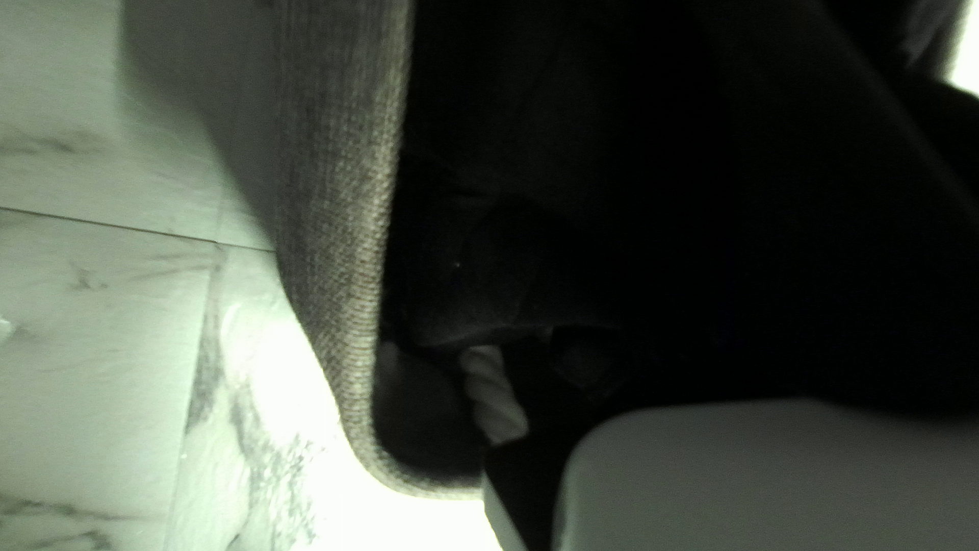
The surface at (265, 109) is 0.0 cm above the floor.
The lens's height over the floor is 23.5 cm.
